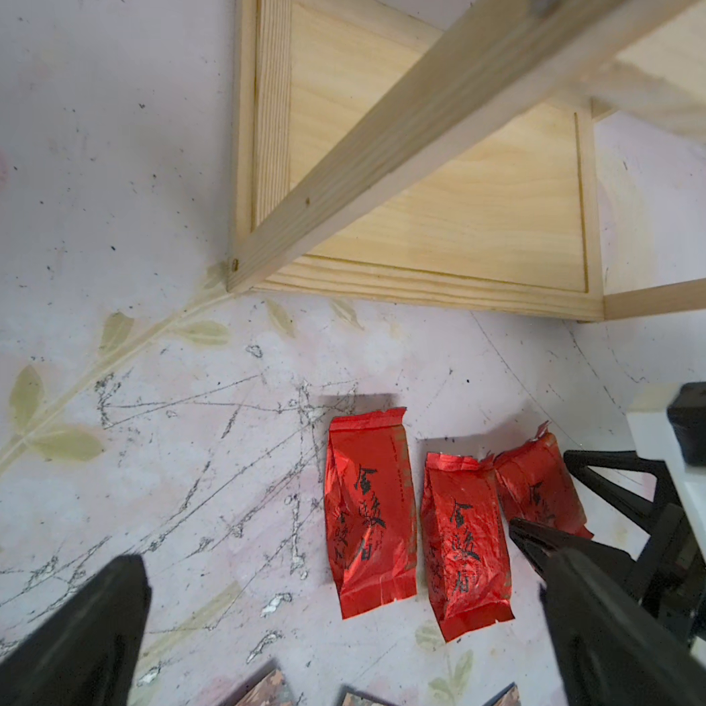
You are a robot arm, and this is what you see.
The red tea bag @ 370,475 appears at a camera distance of 258mm.
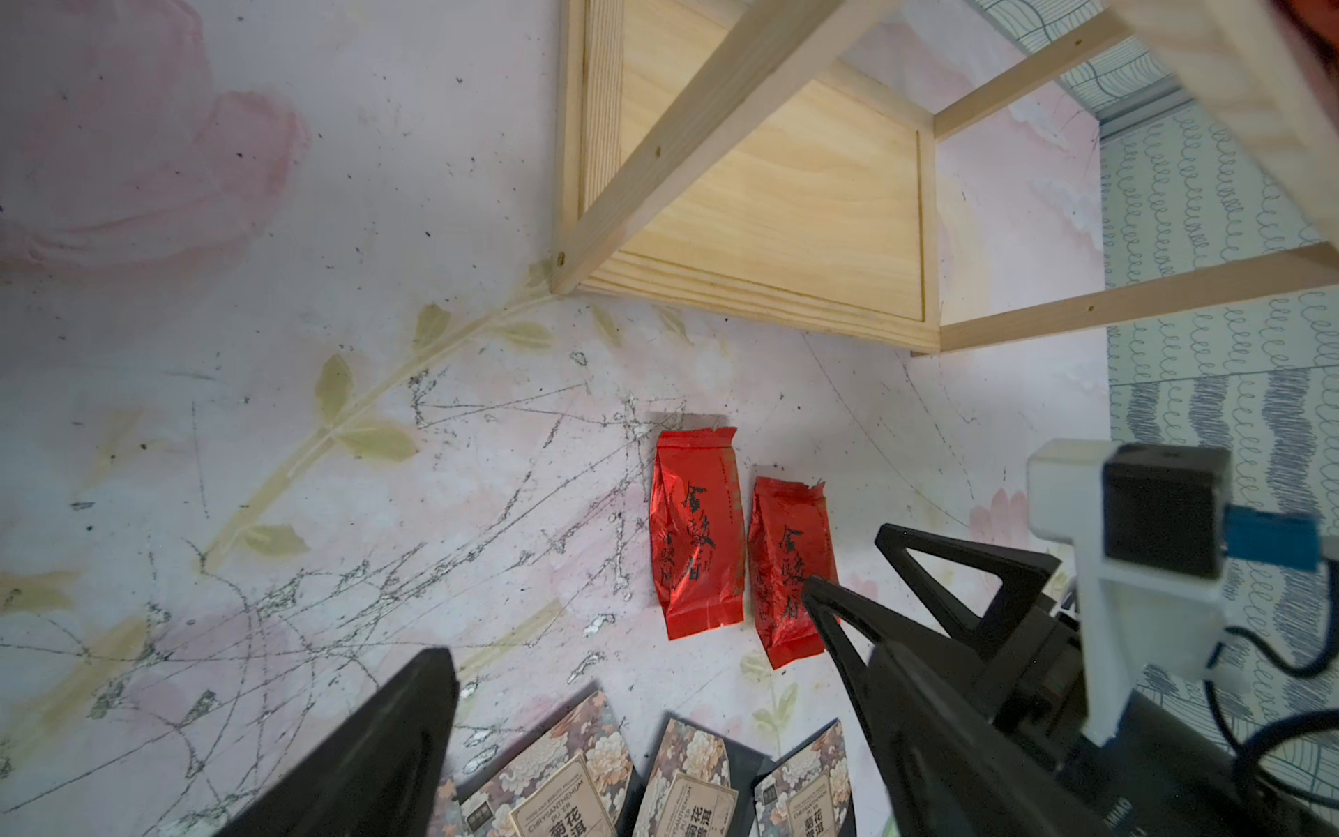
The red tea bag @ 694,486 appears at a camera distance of 255mm.
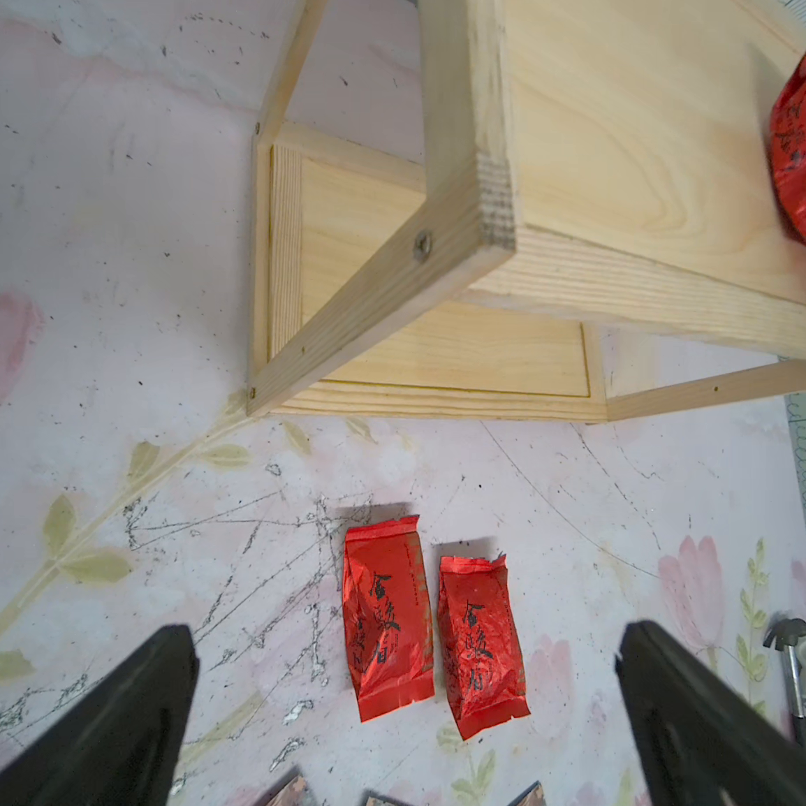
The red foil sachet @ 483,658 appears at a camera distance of 300mm.
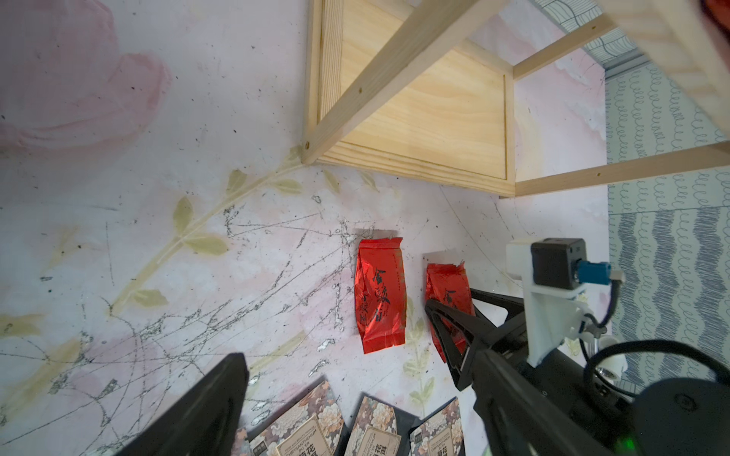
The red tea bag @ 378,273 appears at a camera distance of 252mm.
